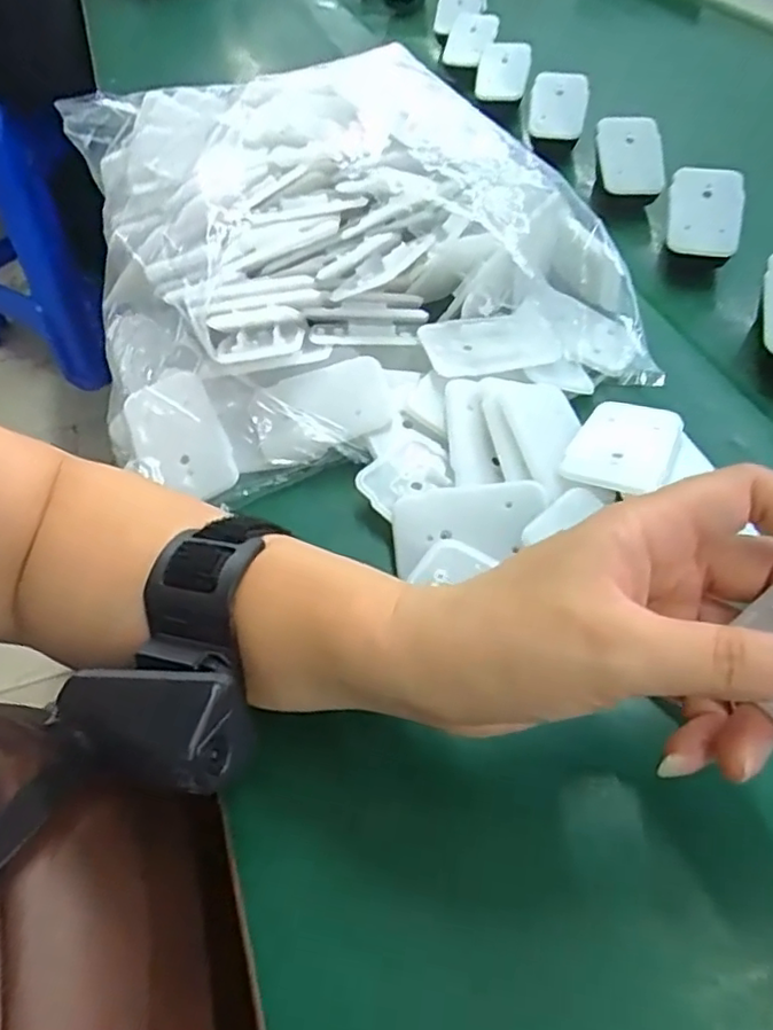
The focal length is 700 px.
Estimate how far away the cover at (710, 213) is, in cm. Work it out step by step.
Edges: (704, 168), (704, 258)
Physical size ≈ 5.6 cm
Apparent size = 258 - 168 = 90 px
Depth = focal length · physical size / apparent size = 700 · 5.6 / 90 = 43.6 cm
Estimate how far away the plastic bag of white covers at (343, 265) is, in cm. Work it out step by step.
Edges: (107, 362), (631, 276)
Physical size ≈ 31.6 cm
Apparent size = √((631 - 107)² + (362 - 276)²) = 531 px
Depth = focal length · physical size / apparent size = 700 · 31.6 / 531 = 41.7 cm
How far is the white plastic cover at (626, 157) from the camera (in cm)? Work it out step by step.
Edges: (630, 116), (630, 196)
Physical size ≈ 5.8 cm
Apparent size = 196 - 116 = 80 px
Depth = focal length · physical size / apparent size = 700 · 5.8 / 80 = 50.8 cm
